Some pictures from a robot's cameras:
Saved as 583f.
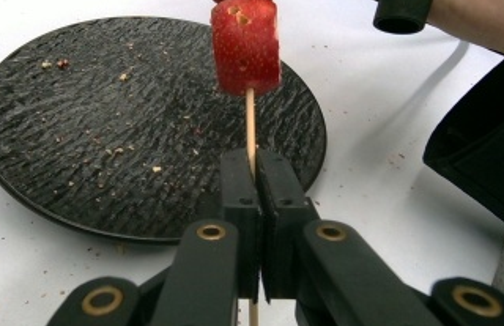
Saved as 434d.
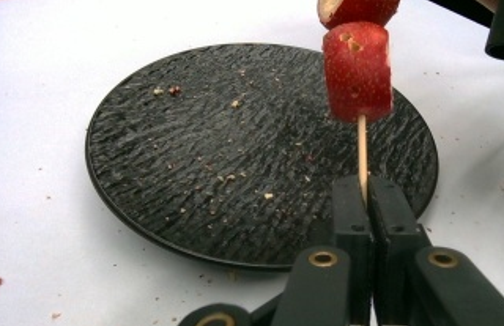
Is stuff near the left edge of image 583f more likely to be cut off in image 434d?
no
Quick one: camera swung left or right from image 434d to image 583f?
right
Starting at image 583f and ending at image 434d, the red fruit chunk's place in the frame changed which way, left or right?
right
